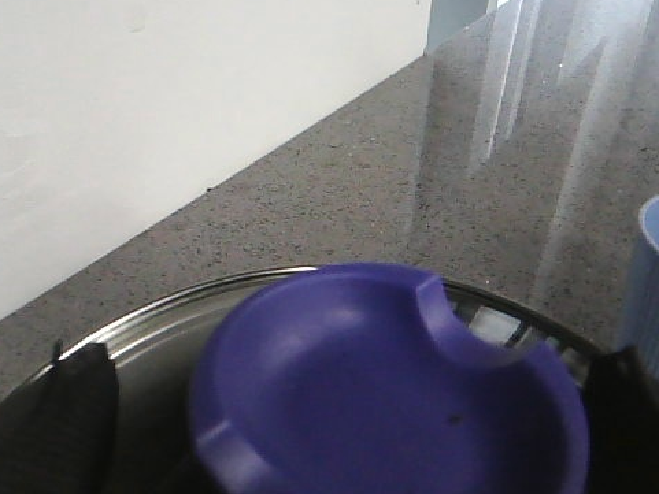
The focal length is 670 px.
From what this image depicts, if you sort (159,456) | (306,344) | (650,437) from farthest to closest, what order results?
(159,456) > (306,344) > (650,437)

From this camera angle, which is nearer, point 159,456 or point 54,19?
point 159,456

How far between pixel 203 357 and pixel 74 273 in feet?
1.132

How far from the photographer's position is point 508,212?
517 mm

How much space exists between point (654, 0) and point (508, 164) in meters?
0.625

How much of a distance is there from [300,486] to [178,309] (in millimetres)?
106

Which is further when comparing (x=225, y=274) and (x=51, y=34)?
(x=225, y=274)

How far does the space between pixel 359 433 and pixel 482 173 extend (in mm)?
475

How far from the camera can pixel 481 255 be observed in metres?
0.471

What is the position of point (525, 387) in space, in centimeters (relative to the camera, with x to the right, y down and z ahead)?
(3.3, 2.3, 11.4)

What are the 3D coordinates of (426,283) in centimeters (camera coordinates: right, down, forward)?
(1.9, 0.7, 13.1)

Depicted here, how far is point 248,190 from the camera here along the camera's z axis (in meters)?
0.517

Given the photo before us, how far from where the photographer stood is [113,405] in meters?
0.115

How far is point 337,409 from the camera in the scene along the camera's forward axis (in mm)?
118

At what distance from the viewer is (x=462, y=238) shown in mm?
487

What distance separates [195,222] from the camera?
1.575 ft

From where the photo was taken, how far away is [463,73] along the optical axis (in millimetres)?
730

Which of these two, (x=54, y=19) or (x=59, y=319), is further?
(x=59, y=319)

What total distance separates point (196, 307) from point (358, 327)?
0.085 m

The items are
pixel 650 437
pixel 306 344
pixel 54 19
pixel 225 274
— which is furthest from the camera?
pixel 225 274

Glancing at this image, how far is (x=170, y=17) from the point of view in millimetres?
414

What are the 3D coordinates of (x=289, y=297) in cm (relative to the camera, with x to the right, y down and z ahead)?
(-0.7, 1.0, 12.9)

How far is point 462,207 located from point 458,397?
0.412 meters
